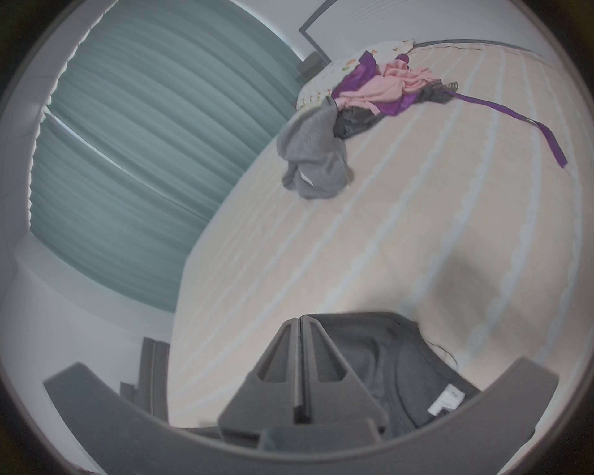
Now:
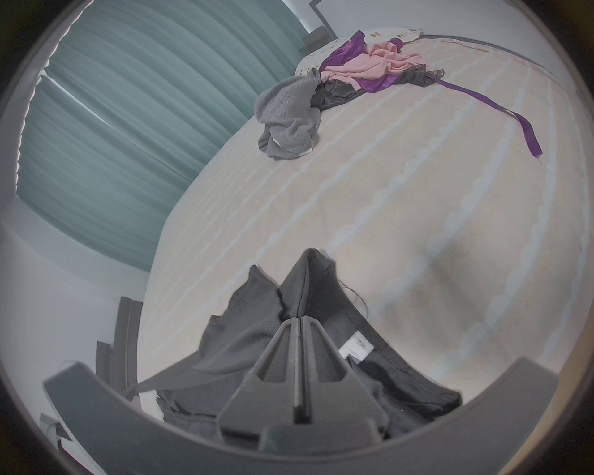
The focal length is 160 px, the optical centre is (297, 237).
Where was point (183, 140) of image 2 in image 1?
[196, 180]
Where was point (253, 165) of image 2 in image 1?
[280, 205]
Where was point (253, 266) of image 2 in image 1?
hidden
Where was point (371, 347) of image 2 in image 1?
[463, 395]
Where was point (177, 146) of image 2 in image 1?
[190, 186]
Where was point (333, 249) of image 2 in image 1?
[410, 304]
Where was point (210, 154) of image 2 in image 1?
[225, 191]
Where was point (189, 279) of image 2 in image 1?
[226, 333]
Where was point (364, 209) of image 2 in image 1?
[433, 255]
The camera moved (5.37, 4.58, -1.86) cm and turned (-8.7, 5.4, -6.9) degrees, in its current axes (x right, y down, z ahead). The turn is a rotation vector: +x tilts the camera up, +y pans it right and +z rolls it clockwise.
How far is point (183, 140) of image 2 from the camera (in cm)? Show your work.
In image 1: (196, 180)
Lens distortion: too large to triangulate
Depth by eye ≈ 108.1 cm
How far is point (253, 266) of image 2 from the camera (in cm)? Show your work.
In image 1: hidden, so can't triangulate
Depth by eye ≈ 22.8 cm
